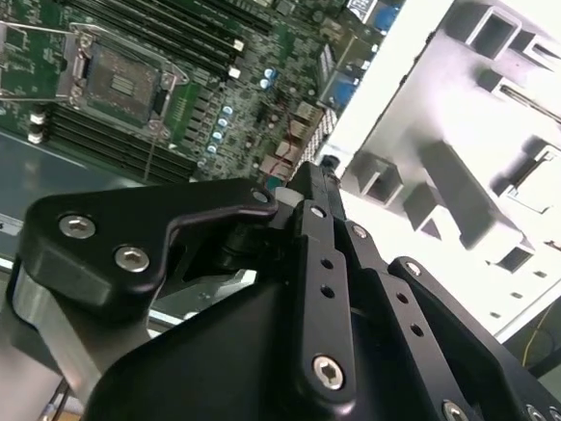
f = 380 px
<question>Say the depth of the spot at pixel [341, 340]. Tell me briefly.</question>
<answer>About 2.8 in.</answer>
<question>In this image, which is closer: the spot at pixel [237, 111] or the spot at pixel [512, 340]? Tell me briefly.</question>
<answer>The nearer one is the spot at pixel [237, 111].</answer>
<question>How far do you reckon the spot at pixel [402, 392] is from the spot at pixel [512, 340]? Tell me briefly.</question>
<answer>Around 78.0 in, point to point.</answer>
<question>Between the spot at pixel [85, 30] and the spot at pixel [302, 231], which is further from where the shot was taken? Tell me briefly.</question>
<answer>The spot at pixel [85, 30] is deeper.</answer>
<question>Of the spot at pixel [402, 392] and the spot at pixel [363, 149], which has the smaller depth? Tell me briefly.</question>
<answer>The spot at pixel [402, 392], it seems.</answer>
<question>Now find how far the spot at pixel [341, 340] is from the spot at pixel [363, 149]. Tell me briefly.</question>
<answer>About 12.6 in apart.</answer>
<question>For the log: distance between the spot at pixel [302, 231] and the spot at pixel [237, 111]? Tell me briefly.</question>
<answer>I get 10.3 in.</answer>
